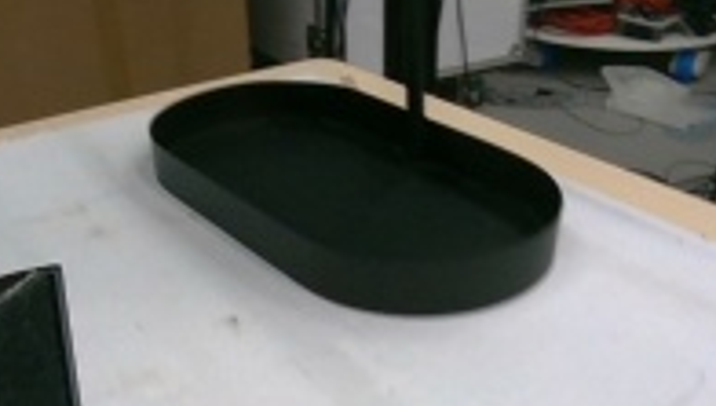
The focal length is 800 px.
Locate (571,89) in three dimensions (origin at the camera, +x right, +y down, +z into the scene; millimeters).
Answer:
(714, -375, 2675)

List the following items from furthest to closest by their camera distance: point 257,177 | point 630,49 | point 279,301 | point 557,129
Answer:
point 630,49 → point 557,129 → point 257,177 → point 279,301

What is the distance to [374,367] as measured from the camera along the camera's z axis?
0.34 metres

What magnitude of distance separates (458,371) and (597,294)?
9.5 cm

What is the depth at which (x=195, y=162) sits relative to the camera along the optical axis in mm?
534

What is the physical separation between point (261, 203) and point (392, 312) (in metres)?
0.14

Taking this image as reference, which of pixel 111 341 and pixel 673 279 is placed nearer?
pixel 111 341

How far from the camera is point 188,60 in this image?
2.14 metres

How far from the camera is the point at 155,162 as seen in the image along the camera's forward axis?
500mm

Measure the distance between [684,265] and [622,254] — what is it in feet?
0.10

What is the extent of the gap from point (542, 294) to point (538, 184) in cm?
8.0

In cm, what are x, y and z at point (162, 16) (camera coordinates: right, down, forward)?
(-49.3, -46.7, 204.8)

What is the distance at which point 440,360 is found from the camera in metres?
0.34

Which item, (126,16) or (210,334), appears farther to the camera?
(126,16)

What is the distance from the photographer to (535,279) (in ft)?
1.28

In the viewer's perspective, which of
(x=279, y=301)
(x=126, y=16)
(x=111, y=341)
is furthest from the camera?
(x=126, y=16)

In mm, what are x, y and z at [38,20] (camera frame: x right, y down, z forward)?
(-747, -424, 1894)

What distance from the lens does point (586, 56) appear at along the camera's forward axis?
292.4 centimetres

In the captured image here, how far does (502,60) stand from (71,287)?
233.5 cm

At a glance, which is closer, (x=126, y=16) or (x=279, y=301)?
(x=279, y=301)

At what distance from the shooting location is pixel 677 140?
2.29 meters

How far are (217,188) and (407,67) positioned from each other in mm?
141

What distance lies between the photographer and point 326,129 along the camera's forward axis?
583mm
